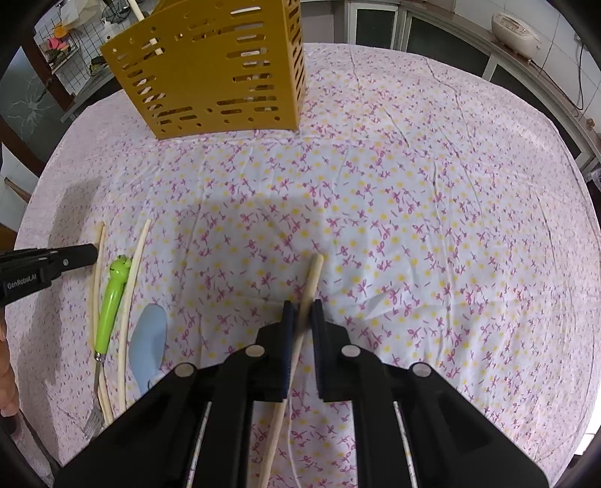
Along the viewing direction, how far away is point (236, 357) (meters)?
0.072 meters

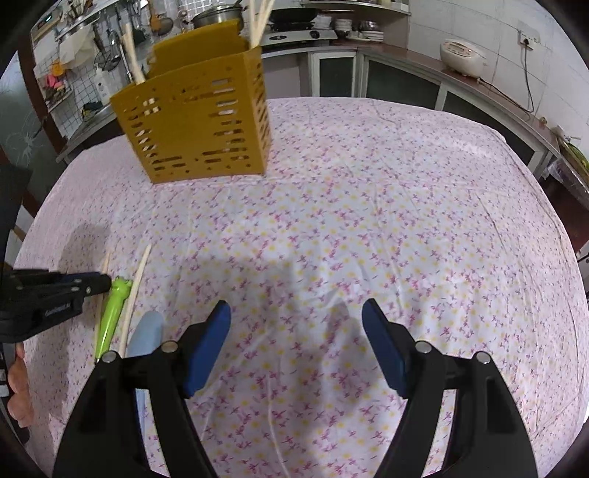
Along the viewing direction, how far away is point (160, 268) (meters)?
0.172 meters

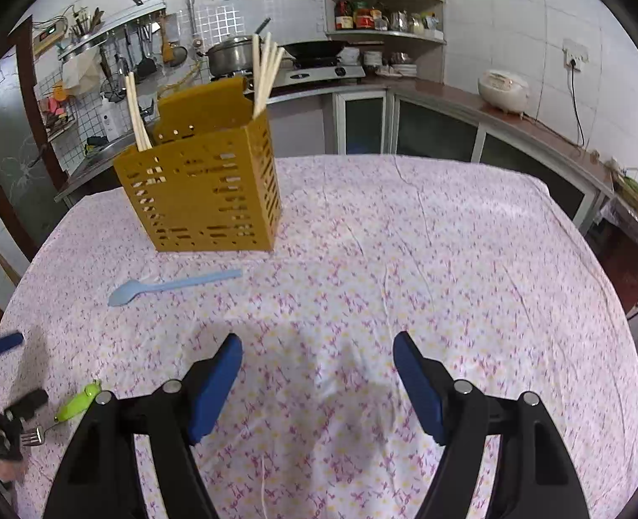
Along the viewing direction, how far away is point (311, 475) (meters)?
0.121 meters

